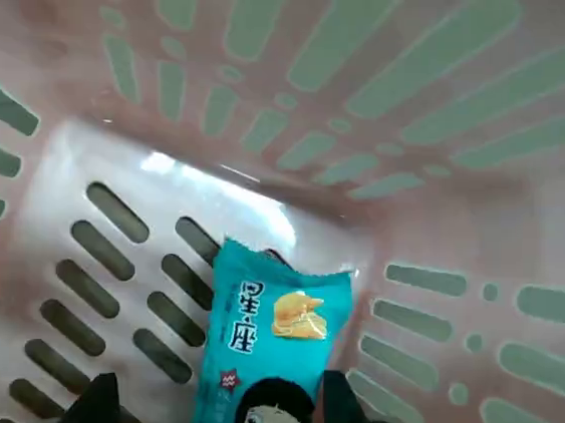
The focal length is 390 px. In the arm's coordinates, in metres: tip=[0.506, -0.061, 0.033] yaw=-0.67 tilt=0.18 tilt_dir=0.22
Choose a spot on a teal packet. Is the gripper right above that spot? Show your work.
Teal packet: pixel (269, 376)
Spot straight below the gripper: (224, 378)
Error right in the image ≈ 0.018 m
Error up in the image ≈ 0.000 m
Image right, in the arm's axes = (cos(yaw), sin(yaw)) = (cos(-0.67), sin(-0.67)) = (0.784, -0.621)
Image up, in the arm's axes = (-sin(yaw), cos(yaw)) = (0.621, 0.784)
Move = error right × image right + error up × image up = 0.018 × (0.784, -0.621) + 0.000 × (0.621, 0.784) = (0.014, -0.011) m
Goal = tip + move = (0.506, -0.061) + (0.014, -0.011) = (0.520, -0.072) m
Length of the move = √(0.014² + (-0.011)²) = 0.018 m
Lined up (within 0.02 m)? 0.018 < 0.02, so yes
